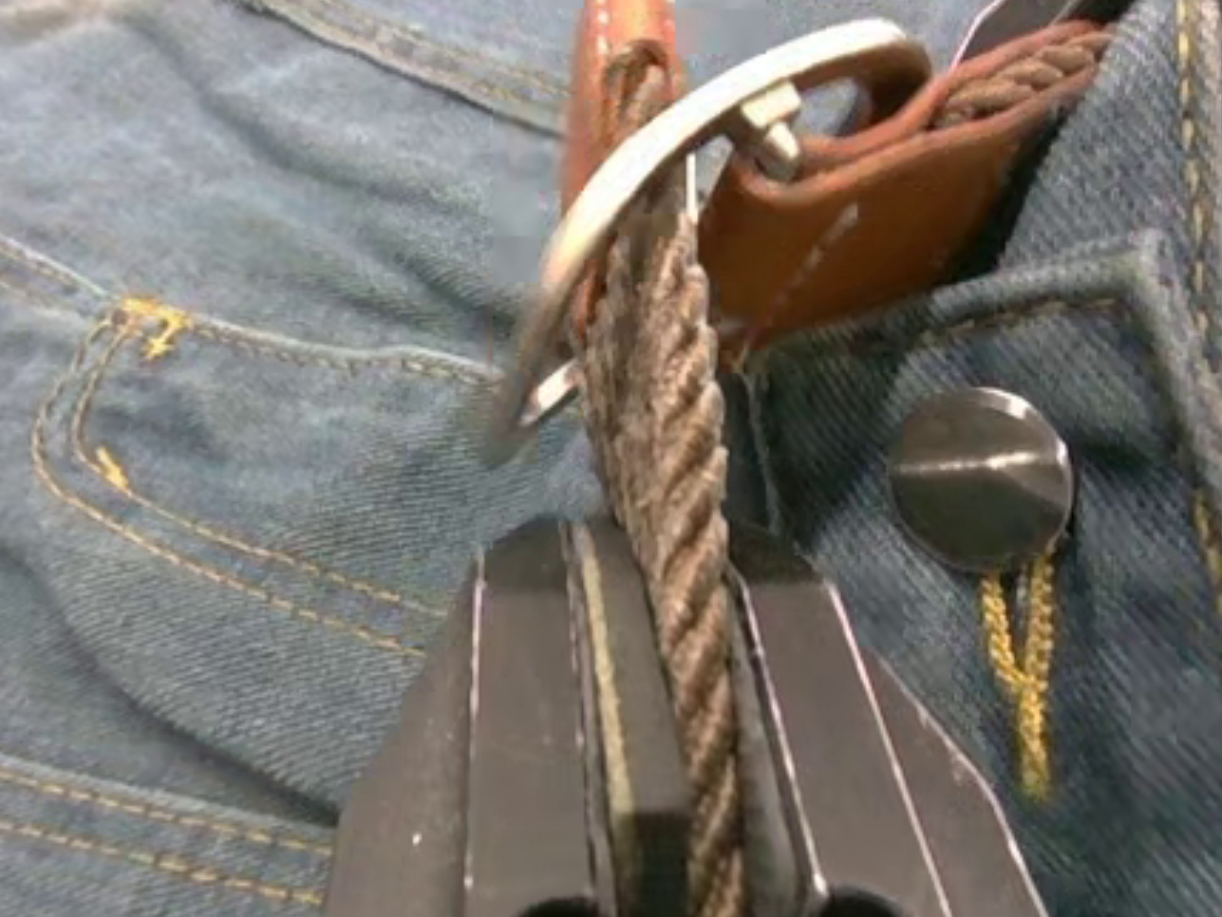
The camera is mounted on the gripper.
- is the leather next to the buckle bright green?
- no, it's brown
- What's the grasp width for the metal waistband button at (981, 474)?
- 15 millimeters
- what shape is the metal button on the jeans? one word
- round
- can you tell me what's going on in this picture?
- a dark gripper is holding the brown woven part of a belt with a metal buckle, over a pair of blue jeans.
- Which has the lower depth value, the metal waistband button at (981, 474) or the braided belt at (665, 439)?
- That's the braided belt.
